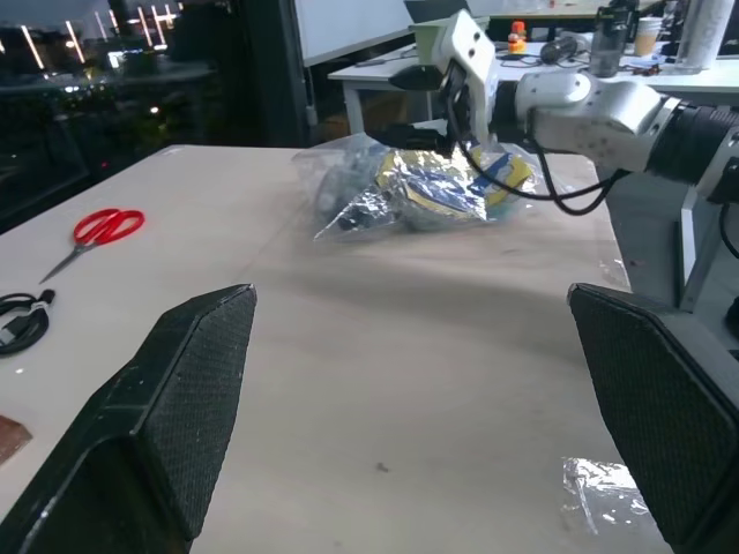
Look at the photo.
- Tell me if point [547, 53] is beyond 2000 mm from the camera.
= no
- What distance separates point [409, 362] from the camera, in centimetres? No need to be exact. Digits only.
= 35
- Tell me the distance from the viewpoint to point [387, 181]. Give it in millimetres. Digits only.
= 515
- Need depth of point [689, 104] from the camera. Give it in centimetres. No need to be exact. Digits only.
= 34
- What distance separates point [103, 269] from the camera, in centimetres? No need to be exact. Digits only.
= 51
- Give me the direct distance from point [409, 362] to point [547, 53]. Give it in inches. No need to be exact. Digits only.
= 51
